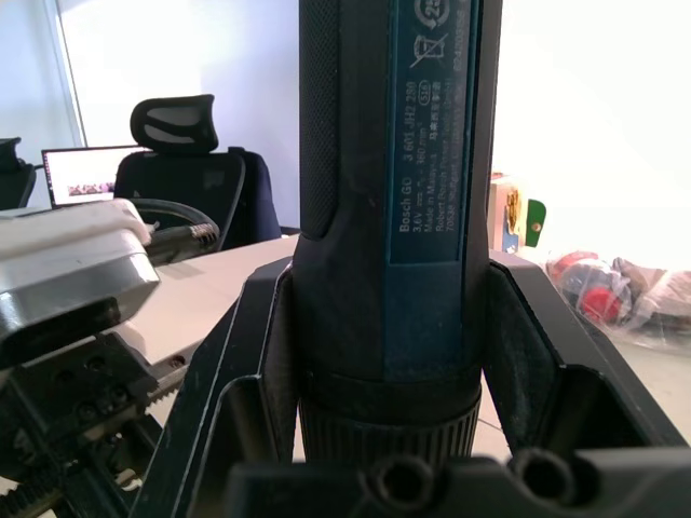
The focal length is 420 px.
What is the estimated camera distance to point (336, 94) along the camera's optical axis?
0.219ft

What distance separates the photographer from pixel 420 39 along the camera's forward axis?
6.2 centimetres

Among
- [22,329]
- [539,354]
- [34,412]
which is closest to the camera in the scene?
[539,354]

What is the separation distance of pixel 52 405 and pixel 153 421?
0.103 feet

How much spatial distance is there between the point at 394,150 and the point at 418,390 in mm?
42

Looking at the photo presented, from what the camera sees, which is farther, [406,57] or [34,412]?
[34,412]

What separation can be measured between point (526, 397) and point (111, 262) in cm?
10.0

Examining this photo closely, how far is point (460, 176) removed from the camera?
0.223 feet

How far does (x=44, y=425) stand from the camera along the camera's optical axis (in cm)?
11.8

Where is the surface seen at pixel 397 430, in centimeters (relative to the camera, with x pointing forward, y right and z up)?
(7.8, 1.0, -3.2)

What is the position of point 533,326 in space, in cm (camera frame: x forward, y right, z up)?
(6.4, 2.9, -1.1)

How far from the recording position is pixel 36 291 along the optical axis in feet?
0.32

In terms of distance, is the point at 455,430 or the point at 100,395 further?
the point at 100,395

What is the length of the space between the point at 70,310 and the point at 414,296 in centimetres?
8.5

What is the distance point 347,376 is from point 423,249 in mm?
27

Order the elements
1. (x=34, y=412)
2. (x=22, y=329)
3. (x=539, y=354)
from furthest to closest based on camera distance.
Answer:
1. (x=34, y=412)
2. (x=22, y=329)
3. (x=539, y=354)

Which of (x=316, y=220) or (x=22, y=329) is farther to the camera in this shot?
(x=22, y=329)

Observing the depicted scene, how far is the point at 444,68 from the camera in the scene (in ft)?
0.21

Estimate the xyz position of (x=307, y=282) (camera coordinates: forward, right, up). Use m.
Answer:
(0.078, -0.007, -0.005)

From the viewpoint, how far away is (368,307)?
7.2 centimetres

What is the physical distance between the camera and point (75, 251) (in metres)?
0.10

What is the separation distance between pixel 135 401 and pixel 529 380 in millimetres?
121

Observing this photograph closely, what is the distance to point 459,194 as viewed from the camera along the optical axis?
0.07 meters
